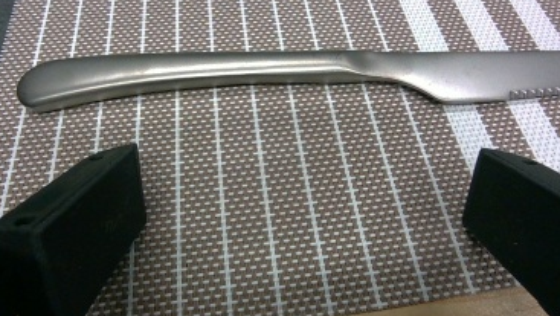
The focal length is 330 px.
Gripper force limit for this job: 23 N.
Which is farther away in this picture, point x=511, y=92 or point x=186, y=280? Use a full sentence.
Of point x=511, y=92 and point x=186, y=280, the camera is farther from point x=511, y=92.

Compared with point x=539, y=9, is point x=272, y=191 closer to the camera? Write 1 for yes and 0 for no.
1

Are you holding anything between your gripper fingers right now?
No, my gripper fingers are open and not holding anything.

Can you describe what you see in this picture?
A metal table knife lies across a brown and white striped woven mat, with my two black gripper fingers at the left and right edges and a strip of tan surface at the bottom.

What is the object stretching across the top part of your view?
It is a metal table knife.

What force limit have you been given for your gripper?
23 N.

